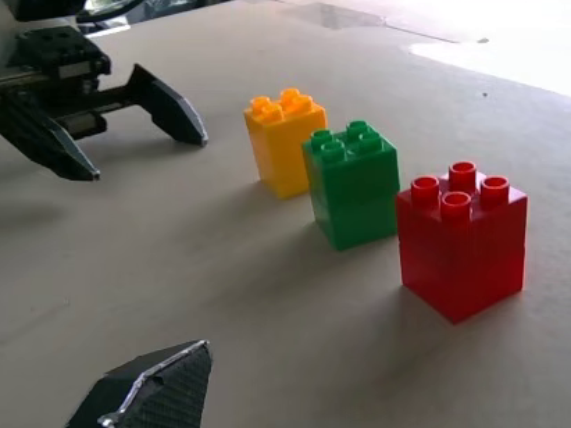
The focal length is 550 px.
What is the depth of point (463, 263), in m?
0.17
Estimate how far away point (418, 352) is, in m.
0.17
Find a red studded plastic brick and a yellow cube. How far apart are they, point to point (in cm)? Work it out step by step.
Red studded plastic brick: at (461, 218), depth ≈ 16.5 cm
Yellow cube: at (278, 127), depth ≈ 25.3 cm
Difference in the image plane ≈ 8.8 cm
Depth difference = 25.3 - 16.5 = 8.8 cm
Distance = √(difference in the image plane² + depth difference²) = √(8.8² + 8.8²) = 12.4 cm
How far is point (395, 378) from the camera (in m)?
0.17
